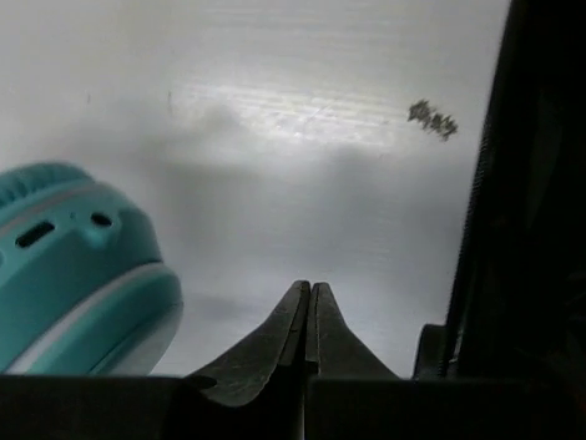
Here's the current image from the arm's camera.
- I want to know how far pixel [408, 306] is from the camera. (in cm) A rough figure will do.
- approximately 31 centimetres
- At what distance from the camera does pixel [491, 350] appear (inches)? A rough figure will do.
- approximately 11 inches
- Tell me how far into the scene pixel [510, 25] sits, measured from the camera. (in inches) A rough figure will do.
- approximately 7 inches
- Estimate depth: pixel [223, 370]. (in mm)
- approximately 82 millimetres
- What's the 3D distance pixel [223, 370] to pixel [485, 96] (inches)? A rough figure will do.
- approximately 10 inches
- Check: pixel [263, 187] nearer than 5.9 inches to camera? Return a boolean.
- false
